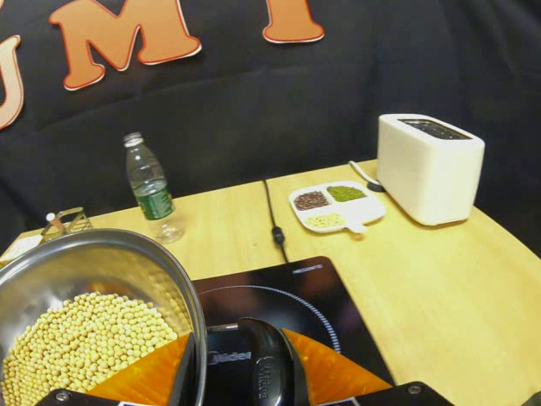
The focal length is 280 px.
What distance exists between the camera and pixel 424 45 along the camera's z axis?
23.13 inches

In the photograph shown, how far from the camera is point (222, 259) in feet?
1.397

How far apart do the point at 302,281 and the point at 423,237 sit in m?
0.225

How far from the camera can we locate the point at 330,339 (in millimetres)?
225

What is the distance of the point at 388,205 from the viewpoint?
0.483m

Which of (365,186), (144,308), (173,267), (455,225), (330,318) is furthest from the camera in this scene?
(365,186)

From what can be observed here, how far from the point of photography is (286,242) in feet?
1.452

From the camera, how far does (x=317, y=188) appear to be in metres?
0.564

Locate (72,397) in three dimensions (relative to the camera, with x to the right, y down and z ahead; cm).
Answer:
(-6.2, 7.3, 5.0)

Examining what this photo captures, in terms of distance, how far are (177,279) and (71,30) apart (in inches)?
29.01

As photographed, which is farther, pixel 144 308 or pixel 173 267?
pixel 144 308

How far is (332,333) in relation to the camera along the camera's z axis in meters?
0.230

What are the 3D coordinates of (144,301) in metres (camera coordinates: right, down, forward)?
(-0.108, 0.098, 0.209)

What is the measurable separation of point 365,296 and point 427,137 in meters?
0.256

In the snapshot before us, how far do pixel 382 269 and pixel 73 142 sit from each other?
765 millimetres

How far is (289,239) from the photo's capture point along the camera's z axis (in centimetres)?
44.6

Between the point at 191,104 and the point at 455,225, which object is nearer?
the point at 455,225

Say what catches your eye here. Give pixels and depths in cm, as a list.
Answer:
- induction cooktop [283,297]: 28.5 cm
